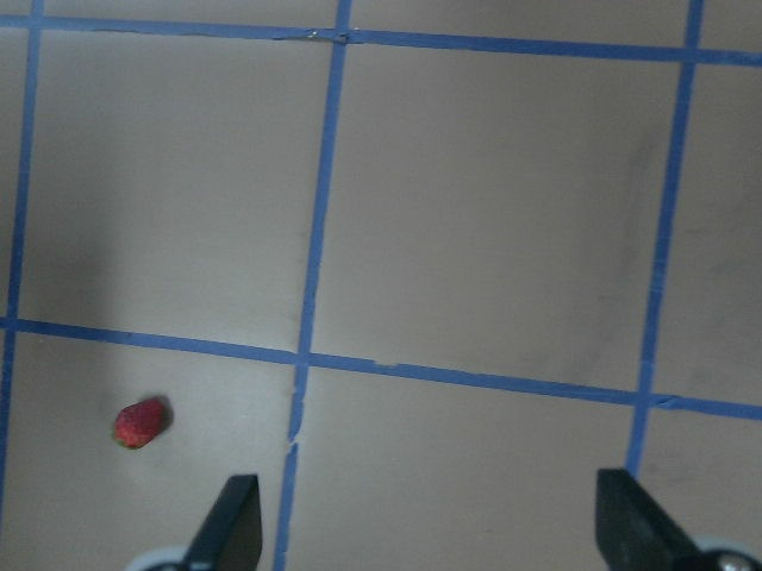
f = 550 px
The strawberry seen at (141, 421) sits 30.8 cm from the gripper's fingertips.
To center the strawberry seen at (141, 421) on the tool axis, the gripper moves 19.0 cm left and 6.5 cm down.
